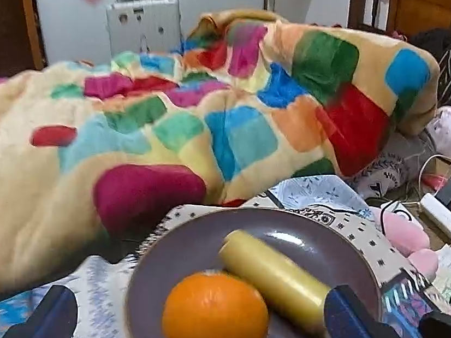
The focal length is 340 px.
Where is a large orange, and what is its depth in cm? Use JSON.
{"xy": [214, 322], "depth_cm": 17.7}
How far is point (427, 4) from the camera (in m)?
0.96
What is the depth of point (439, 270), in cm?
46.6
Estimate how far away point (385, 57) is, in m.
0.52
